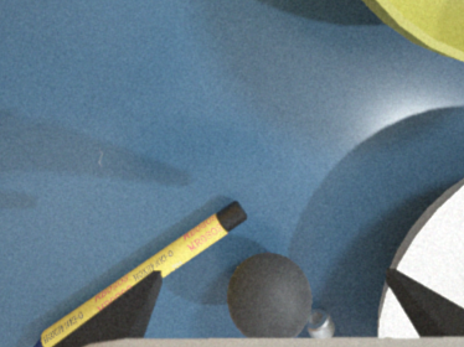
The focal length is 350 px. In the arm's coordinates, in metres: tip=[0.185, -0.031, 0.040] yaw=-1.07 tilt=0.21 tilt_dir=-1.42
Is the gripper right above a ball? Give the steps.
Ball: at (269, 298)
Where the gripper would land: (246, 216)
Gap right in the image ≈ 0.005 m
Gap up in the image ≈ -0.027 m
Image right, in the arm's axes = (cos(yaw), sin(yaw)) = (cos(-1.07), sin(-1.07)) = (0.480, -0.877)
Image up, in the arm's axes = (-sin(yaw), cos(yaw)) = (0.877, 0.480)
Move = gap right × image right + gap up × image up = 0.005 × (0.480, -0.877) + (-0.027) × (0.877, 0.480) = (-0.021, -0.017) m
Goal = tip + move = (0.185, -0.031) + (-0.021, -0.017) = (0.164, -0.048) m
Length of the move = √((-0.021)² + (-0.017)²) = 0.027 m
Lined up (within 0.02 m)? 0.027 ≥ 0.02, so no
